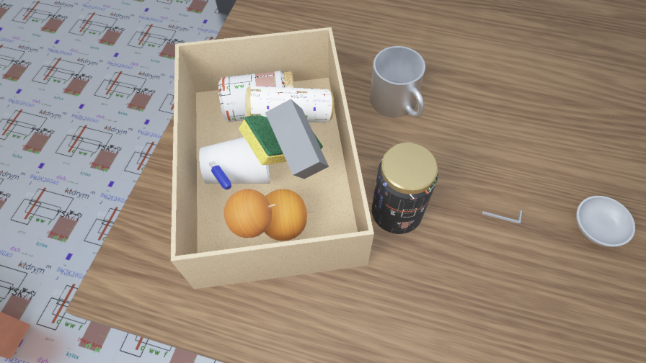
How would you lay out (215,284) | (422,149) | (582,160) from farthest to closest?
(582,160), (215,284), (422,149)

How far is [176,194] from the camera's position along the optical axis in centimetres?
64.7

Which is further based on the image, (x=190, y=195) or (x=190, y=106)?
(x=190, y=106)

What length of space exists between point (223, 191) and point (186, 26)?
1.754 m

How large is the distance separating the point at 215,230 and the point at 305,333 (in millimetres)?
214

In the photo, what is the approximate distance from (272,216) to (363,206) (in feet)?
0.434

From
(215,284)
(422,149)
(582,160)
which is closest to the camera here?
(422,149)

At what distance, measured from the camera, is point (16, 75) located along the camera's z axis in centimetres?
214.2

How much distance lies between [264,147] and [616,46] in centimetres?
73.7

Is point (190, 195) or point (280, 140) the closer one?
point (280, 140)

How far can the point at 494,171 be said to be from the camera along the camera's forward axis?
0.798 metres

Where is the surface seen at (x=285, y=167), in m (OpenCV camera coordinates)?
(-0.064, -0.024, 0.803)

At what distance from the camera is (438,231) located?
746mm

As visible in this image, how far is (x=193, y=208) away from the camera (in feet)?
2.435

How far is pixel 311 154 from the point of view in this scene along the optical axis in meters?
0.657

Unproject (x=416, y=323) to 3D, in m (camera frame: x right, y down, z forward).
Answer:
(0.132, 0.202, 0.676)

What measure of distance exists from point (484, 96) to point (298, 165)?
418 mm

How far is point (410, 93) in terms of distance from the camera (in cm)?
80.4

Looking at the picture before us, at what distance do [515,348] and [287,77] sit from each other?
541 millimetres

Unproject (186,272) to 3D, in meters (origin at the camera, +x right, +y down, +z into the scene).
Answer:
(-0.184, 0.123, 0.643)

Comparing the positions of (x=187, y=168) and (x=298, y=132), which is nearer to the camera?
(x=298, y=132)

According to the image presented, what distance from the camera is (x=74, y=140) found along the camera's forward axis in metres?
1.963

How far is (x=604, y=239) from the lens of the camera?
731mm
